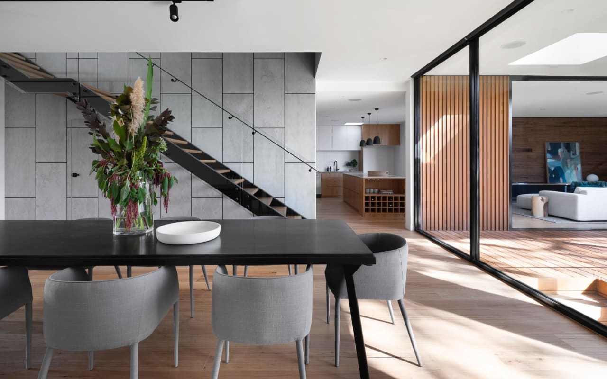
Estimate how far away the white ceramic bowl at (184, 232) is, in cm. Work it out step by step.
Edge pixels: (155, 235), (220, 230)
Physical size: about 37.0 cm
Size in pixels = sqrt((220 - 155)^2 + (235 - 230)^2) = 65 px
Focal length: about 340 px
Distance = focal length * physical size / size in pixels = 340 * 37.0 / 65 = 193.5 cm
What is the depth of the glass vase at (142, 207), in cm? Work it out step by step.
Edge pixels: (140, 180), (140, 234)
Physical size: about 31.8 cm
Size in pixels = 234 - 180 = 54 px
Distance = focal length * physical size / size in pixels = 340 * 31.8 / 54 = 200.2 cm
